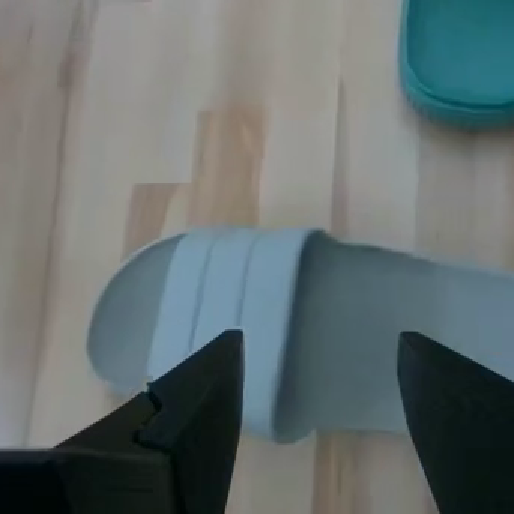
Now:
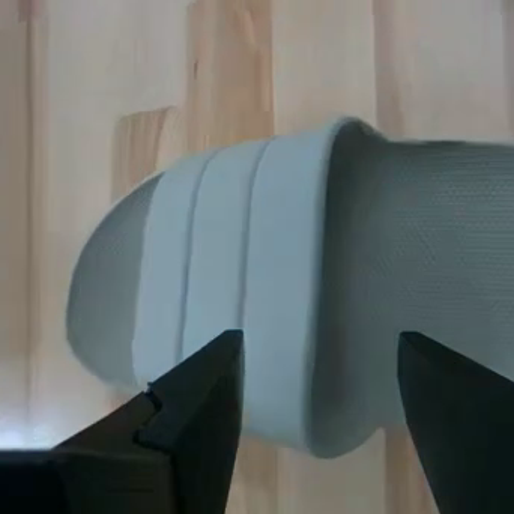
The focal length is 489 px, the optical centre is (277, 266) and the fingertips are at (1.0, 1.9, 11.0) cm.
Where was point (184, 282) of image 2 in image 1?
[195, 322]
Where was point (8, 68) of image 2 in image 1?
[44, 127]
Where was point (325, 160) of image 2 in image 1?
[298, 252]
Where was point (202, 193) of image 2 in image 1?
[213, 260]
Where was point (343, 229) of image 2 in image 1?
[305, 298]
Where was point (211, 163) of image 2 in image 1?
[220, 239]
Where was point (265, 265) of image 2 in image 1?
[254, 317]
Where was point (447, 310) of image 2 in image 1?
[363, 356]
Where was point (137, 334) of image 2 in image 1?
[153, 355]
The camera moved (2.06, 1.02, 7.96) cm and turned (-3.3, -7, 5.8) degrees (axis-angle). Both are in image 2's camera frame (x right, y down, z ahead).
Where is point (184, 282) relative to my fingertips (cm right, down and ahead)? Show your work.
Same point in image 1: (195, 322)
Lens distortion: small
Without the rotation = (195, 322) rotated by (3.3, 7, -5.8) degrees = (260, 298)
Shift in x = 260 - 184 = 76 px
Pixels from centre = 260 - 277 = -17 px
Depth = (focal length * move right - pixels from centre * move ahead) / shift = (489 * 2.06 - (-17) * 7.96) / 76 = (1007.34 - (-135.32)) / 76 = 1142.66 / 76 = 15.0 cm
Right of the camera = (x - centre x) * depth / focal length = (184 - 277) * 15.0 / 489 = -2.9 cm
Down from the camera = (y - centre y) * depth / focal length = (282 - 266) * 15.0 / 489 = 0.5 cm
From the fingertips = (right, down, depth) - fingertips = (-2.9, 0.5, 15.0) - (1.0, 1.9, 11.0) = (-3.9, -1.4, 4.0) cm
Is that point where the fingertips would close? no
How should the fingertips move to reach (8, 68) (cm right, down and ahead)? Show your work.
Same point in image 1: (44, 127)
Lens distortion: small
Without the rotation = (44, 127) rotated by (3.3, 7, -5.8) degrees = (97, 125)
Shift in x = 97 - 8 = 89 px
Pixels from centre = 97 - 277 = -180 px
Depth = (focal length * move right - pixels from centre * move ahead) / shift = (489 * 2.06 - (-180) * 7.96) / 89 = (1007.34 - (-1432.8)) / 89 = 2440.14 / 89 = 27.4 cm
Right of the camera: about -15.3 cm
Down from the camera: about -11.2 cm
From the fingertips = (right, down, depth) - fingertips = (-15.3, -11.2, 27.4) - (1.0, 1.9, 11.0) = (-16.3, -13.1, 16.4) cm
Is that point where the fingertips would close? no
